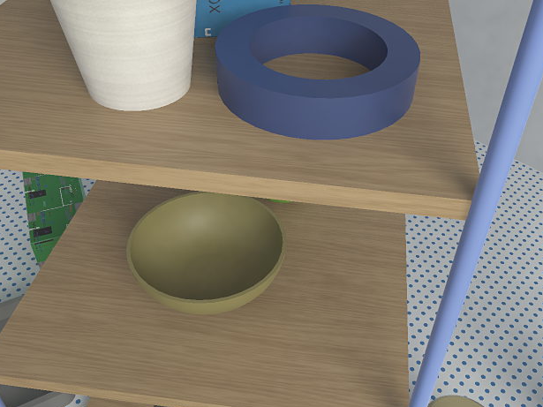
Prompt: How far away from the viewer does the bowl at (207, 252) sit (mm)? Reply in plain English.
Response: The depth at the bowl at (207, 252) is 510 millimeters.

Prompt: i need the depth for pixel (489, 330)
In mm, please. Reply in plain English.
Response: Looking through the camera, pixel (489, 330) is about 716 millimeters away.

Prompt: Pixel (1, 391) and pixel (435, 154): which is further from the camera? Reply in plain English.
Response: Comparing pixel (1, 391) with pixel (435, 154), the object at greater depth is pixel (1, 391).

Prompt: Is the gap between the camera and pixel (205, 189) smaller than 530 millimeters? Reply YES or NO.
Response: YES.

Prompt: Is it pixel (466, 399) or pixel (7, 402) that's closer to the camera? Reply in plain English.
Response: Between pixel (7, 402) and pixel (466, 399), the nearer to the camera turns out to be pixel (466, 399).

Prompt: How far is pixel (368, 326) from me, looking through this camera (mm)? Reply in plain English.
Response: The range from the camera to pixel (368, 326) is 455 millimeters.

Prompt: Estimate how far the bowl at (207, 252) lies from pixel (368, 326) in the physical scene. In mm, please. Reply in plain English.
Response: The distance from pixel (368, 326) to the bowl at (207, 252) is 154 millimeters.

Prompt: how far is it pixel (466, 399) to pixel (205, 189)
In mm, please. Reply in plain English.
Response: distance from pixel (466, 399) to pixel (205, 189) is roughly 377 millimeters

